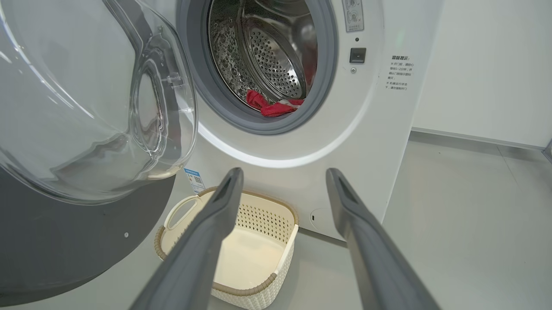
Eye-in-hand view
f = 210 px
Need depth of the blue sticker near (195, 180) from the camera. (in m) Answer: 0.642
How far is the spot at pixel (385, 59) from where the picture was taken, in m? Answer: 0.271
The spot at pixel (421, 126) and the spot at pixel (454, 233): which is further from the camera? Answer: spot at pixel (421, 126)
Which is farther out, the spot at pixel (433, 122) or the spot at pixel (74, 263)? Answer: spot at pixel (433, 122)
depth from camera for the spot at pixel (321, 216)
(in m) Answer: 0.495
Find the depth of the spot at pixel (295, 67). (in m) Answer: 0.708
